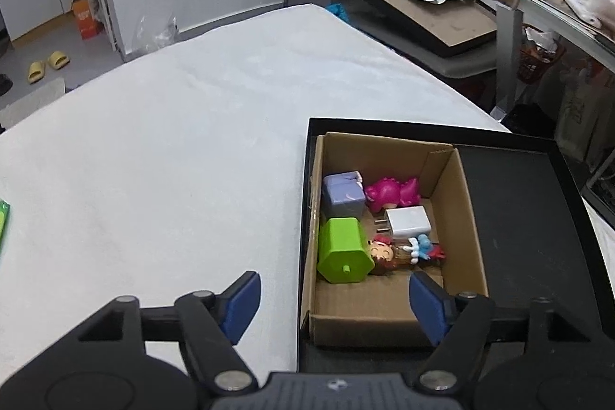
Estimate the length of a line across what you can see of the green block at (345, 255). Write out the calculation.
True size ≈ 6.5 cm
Opposite edges: (345, 217), (345, 282)
Size in pixels = 282 − 217 = 65 px
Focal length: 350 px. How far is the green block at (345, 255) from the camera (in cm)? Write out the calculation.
Depth = focal length × true size / size in pixels = 350 × 6.5 / 65 = 35.0 cm
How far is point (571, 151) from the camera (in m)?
0.724
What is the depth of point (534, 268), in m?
0.389
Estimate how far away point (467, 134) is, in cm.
48.7
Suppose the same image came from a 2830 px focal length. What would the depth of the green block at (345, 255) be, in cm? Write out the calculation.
Depth = focal length × true size / size in pixels = 2830 × 6.5 / 65 = 283.0 cm
